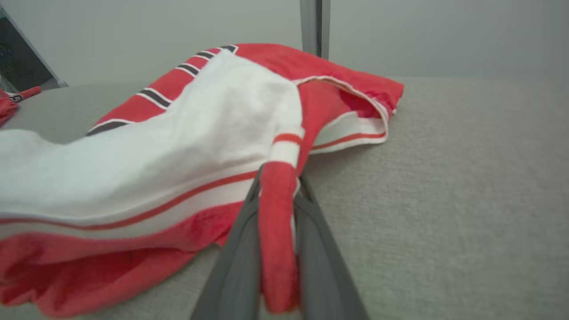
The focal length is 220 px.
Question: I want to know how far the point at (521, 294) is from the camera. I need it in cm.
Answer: 9.2 cm

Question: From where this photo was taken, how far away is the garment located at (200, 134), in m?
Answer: 0.093 m

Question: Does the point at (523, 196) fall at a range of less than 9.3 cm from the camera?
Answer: no

